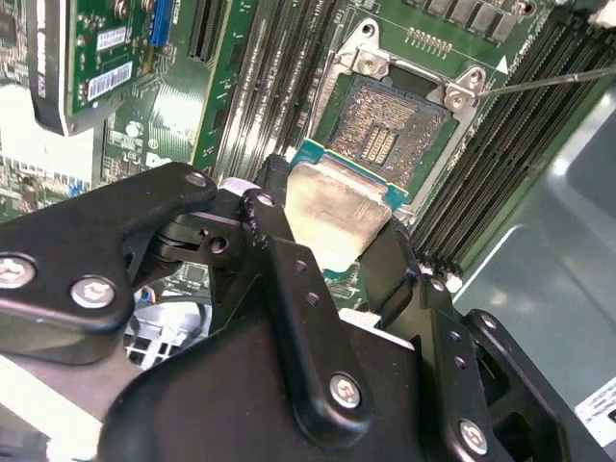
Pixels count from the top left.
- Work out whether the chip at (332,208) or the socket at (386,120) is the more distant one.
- The socket
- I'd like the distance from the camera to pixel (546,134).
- 19.1 centimeters
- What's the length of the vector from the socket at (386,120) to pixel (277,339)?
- 14.5 centimeters
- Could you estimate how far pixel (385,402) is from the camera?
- 7.2 centimeters
